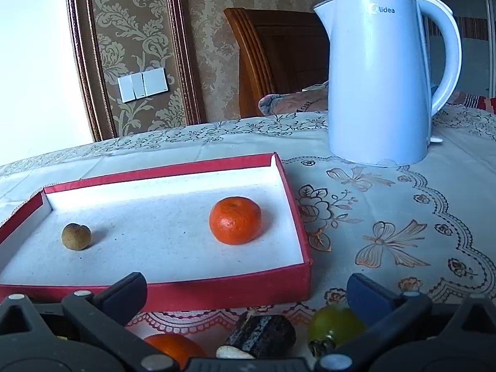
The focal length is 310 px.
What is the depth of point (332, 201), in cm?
29.5
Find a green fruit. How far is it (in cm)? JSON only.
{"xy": [334, 324], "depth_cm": 13.5}
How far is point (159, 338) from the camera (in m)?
0.139
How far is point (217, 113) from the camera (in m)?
1.238
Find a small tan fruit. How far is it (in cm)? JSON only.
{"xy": [76, 235], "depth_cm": 26.0}
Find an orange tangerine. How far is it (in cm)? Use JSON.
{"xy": [234, 220], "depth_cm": 23.8}
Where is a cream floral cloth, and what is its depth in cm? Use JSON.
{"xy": [440, 208], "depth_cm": 25.4}
